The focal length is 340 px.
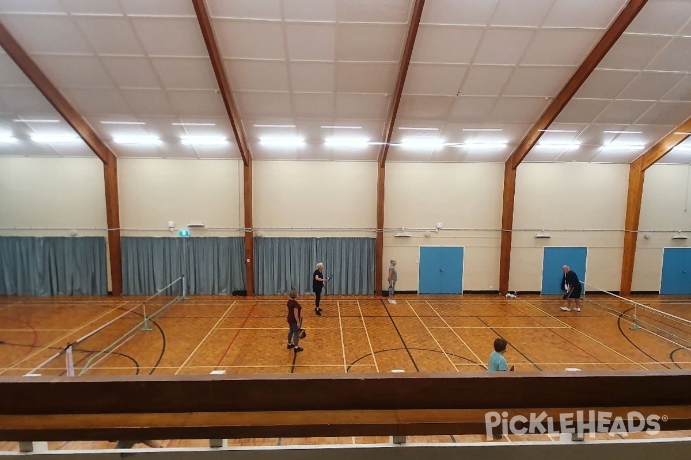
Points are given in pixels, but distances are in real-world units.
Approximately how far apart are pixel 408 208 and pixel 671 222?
37.7 ft

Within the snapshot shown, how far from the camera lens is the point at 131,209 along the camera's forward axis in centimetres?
1422

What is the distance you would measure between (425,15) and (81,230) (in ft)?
48.9

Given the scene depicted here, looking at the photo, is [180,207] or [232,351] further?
[180,207]

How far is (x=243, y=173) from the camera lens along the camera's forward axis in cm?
1409

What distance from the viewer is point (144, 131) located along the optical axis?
12.5 meters

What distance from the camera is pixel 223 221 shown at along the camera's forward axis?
14.4 m

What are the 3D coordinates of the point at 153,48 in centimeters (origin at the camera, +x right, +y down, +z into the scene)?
(-511, -483, 916)

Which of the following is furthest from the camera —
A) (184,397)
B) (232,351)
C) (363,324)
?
(363,324)

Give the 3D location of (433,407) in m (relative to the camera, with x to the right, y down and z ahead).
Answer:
(0.30, 0.62, 1.19)

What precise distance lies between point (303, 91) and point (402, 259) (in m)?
7.88

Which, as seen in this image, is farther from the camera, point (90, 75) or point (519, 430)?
point (90, 75)

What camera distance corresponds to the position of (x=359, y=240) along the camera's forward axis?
47.7ft

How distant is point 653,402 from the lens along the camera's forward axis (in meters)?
1.22

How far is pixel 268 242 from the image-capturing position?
1445 cm

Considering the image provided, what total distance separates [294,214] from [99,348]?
796cm

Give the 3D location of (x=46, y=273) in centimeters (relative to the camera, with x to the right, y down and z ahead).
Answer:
(-1214, 179, 1397)

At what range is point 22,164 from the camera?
13.8 metres

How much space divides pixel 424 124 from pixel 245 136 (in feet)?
21.6

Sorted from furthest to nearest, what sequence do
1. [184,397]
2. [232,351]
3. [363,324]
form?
[363,324] → [232,351] → [184,397]

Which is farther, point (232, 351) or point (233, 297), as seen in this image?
point (233, 297)

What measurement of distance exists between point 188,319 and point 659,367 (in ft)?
42.7

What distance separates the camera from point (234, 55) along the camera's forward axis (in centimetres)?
951
